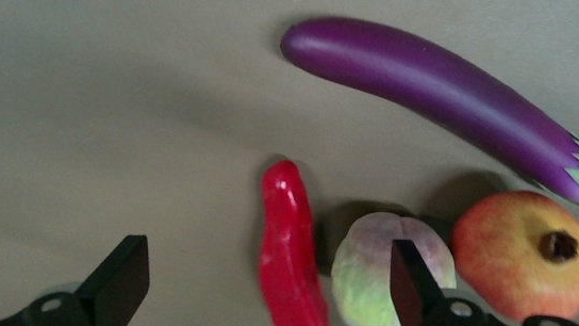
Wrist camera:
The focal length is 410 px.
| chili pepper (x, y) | (290, 254) |
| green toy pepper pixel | no green toy pepper visible |
